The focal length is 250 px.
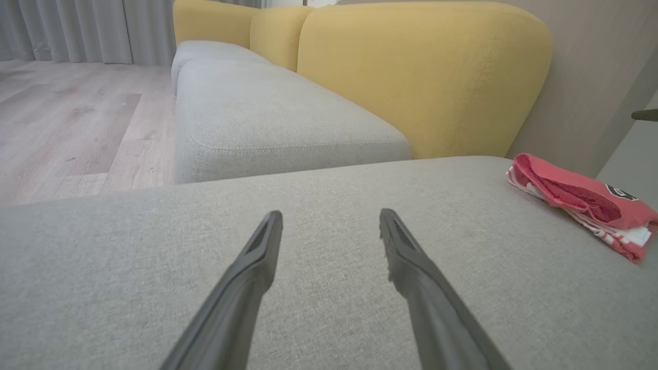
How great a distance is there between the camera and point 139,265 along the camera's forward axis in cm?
16.8

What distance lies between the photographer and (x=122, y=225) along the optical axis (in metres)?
0.20

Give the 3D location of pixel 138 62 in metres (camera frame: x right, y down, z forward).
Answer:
(-2.151, -1.513, 2.737)

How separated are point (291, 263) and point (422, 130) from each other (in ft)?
2.05

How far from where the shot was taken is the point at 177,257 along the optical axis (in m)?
0.18

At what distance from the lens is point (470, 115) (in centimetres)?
61.0

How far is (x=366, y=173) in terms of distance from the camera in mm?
358

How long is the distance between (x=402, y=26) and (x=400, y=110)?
24.8 cm

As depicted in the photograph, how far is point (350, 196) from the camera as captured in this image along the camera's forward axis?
28.2 centimetres

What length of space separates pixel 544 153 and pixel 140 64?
3.69 meters

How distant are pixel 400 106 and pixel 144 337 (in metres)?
0.78

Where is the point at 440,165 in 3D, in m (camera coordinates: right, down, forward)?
(0.194, -0.055, 0.436)

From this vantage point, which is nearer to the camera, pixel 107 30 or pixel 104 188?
pixel 104 188

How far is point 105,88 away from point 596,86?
265.5cm

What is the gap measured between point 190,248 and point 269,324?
8.8 centimetres

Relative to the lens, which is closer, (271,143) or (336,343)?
(336,343)

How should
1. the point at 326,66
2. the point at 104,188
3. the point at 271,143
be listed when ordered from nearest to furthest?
the point at 271,143 < the point at 104,188 < the point at 326,66

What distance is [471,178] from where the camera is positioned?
38.6 cm

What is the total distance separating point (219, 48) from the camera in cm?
175.1

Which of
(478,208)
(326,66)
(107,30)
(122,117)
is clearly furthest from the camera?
(107,30)

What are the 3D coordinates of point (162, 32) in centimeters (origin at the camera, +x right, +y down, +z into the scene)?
(-185.0, -183.4, 269.4)

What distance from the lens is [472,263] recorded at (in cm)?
21.2

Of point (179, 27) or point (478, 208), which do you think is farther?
point (179, 27)
